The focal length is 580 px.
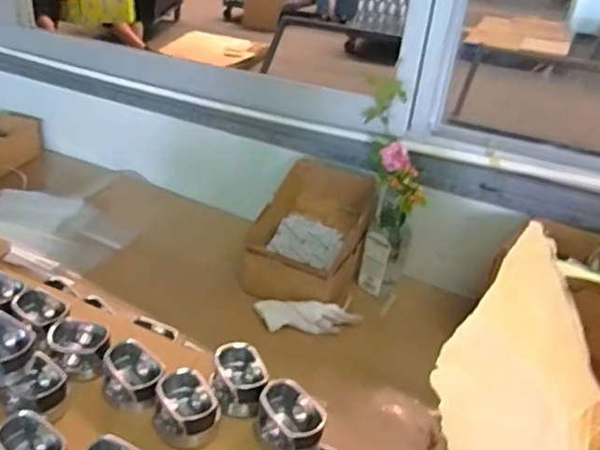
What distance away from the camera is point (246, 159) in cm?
110.2

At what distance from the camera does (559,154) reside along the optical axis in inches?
34.07

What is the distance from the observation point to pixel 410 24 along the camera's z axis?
841 mm

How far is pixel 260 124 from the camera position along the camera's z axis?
3.514ft

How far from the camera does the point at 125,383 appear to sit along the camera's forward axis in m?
0.652

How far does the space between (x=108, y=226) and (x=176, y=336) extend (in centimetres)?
35.8

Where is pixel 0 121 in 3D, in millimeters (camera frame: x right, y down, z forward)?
(-699, -242, 1255)

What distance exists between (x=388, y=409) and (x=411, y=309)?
21.6 cm

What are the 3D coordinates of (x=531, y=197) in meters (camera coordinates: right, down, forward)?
(0.333, -0.042, 0.898)

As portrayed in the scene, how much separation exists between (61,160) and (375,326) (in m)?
0.815

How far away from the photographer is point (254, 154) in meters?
1.086

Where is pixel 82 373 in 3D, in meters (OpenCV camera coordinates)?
(-0.268, 0.183, 0.686)

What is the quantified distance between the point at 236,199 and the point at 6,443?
25.59 inches

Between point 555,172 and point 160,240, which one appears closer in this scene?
point 555,172

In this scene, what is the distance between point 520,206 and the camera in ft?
2.982

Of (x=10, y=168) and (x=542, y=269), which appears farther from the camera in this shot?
(x=10, y=168)

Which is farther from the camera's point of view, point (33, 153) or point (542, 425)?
point (33, 153)

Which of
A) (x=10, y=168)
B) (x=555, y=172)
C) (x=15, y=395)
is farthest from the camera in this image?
(x=10, y=168)

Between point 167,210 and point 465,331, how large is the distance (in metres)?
0.772

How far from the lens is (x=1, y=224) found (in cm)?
100.2

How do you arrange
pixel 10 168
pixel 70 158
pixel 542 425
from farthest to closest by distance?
pixel 70 158 > pixel 10 168 > pixel 542 425

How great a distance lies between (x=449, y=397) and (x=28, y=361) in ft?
1.501

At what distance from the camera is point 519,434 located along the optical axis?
0.476m
